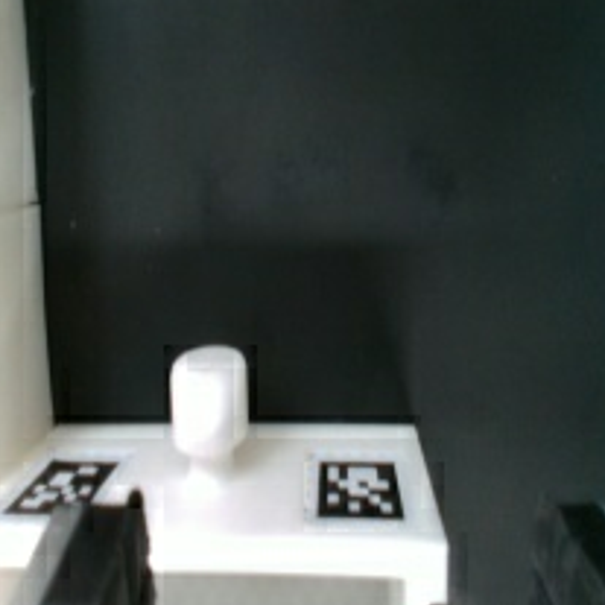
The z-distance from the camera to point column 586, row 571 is 7.2 centimetres.
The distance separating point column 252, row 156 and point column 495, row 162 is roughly 6.8 centimetres.
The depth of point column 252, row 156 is 13.3 centimetres.
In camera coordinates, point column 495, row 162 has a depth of 12.8 centimetres.
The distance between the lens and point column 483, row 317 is 13.3 centimetres.
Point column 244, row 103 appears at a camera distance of 13.1 centimetres.
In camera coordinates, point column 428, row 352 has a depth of 13.6 centimetres.
